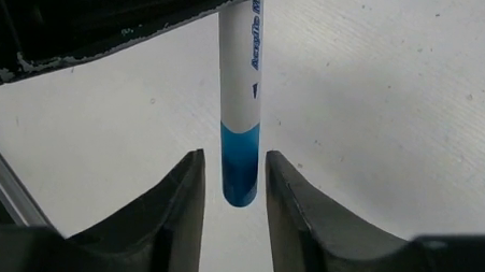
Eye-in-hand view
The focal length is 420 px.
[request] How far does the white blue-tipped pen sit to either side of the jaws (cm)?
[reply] 0.3 centimetres to the right, approximately.
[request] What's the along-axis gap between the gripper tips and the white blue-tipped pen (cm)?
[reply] Close to 0.6 centimetres.
